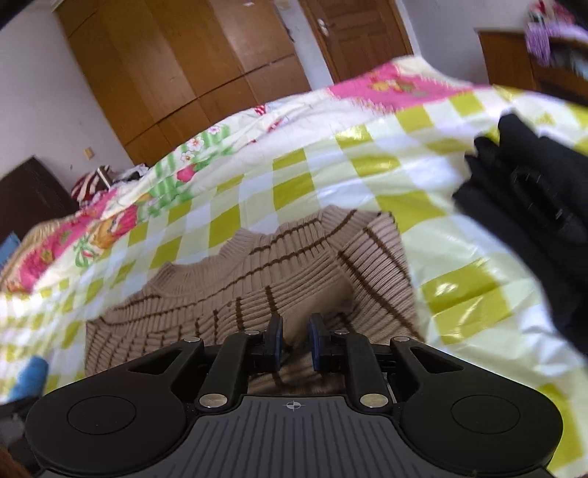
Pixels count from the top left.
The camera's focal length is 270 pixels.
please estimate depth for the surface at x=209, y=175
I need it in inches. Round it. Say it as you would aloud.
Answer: Twenty inches.
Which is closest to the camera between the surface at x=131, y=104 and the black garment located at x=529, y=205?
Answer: The black garment located at x=529, y=205.
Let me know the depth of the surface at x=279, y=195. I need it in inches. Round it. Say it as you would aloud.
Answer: Fourteen inches.
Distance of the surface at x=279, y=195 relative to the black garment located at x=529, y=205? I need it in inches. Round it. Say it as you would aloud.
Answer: Eleven inches.
